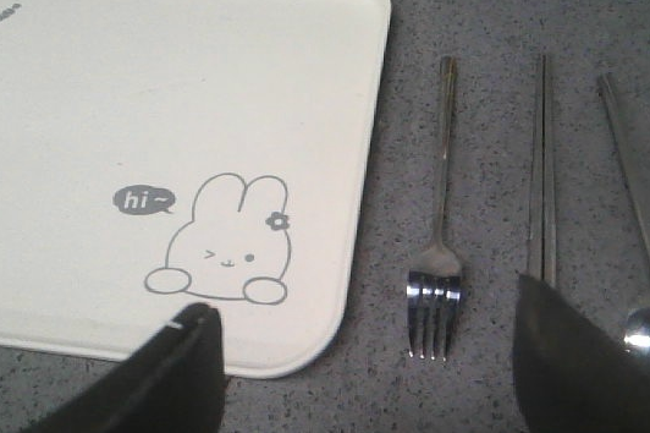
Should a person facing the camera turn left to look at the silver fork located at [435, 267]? Yes
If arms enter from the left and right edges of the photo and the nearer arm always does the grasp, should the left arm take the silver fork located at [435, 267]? No
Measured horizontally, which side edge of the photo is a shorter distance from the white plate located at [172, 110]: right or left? Left
